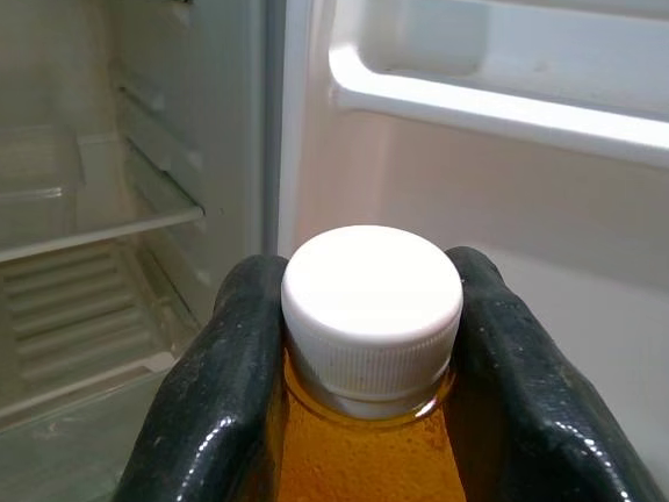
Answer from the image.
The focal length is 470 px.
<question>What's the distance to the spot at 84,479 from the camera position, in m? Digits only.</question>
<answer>0.519</answer>
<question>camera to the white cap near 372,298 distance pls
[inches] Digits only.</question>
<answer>2.7</answer>
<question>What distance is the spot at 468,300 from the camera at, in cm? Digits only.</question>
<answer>7.4</answer>
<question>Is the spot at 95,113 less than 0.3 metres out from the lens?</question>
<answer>no</answer>
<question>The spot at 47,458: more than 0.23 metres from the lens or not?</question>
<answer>yes</answer>
